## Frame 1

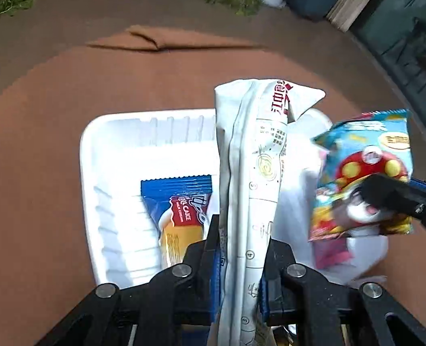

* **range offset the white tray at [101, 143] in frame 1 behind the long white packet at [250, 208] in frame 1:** 145 mm
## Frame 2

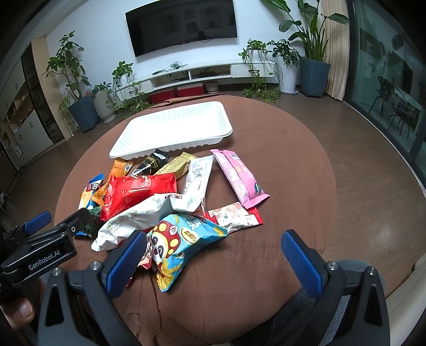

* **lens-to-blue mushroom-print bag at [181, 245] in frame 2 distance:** 165 mm
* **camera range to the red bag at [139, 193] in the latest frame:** 213 mm
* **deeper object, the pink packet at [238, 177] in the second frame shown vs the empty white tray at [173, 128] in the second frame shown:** The empty white tray
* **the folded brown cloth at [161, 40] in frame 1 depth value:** 331 mm
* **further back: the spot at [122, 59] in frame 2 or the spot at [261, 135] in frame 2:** The spot at [122, 59] in frame 2
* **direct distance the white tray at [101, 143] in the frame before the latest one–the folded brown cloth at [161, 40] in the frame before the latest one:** 195 mm
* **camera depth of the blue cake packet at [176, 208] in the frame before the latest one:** 206 mm
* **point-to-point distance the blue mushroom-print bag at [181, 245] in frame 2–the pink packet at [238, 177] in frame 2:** 125 mm
